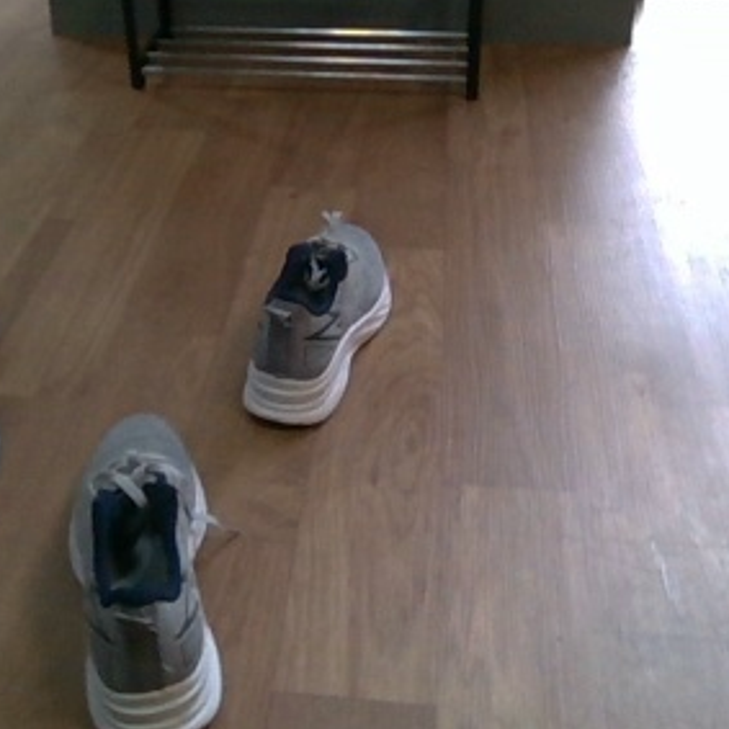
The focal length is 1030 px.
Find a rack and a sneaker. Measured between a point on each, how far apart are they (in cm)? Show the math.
Rack: pixel (361, 50), depth: about 164.0 cm
Sneaker: pixel (137, 511), depth: about 65.7 cm
Difference in the image plane: about 55.6 cm
Depth difference = 164.0 - 65.7 = 98.3 cm
Total distance = sqrt(difference in the image plane^2 + depth difference^2) = sqrt(55.6^2 + 98.3^2) = 112.9 cm
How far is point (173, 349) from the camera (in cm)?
97.0
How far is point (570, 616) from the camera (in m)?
0.709
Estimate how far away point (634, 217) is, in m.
1.179
